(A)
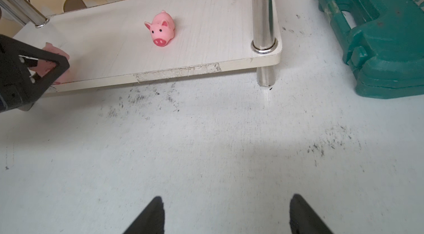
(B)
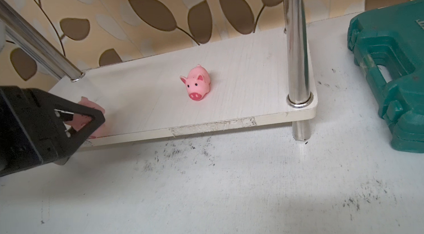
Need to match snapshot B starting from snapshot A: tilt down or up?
Up

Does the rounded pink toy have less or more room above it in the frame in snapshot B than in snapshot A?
More

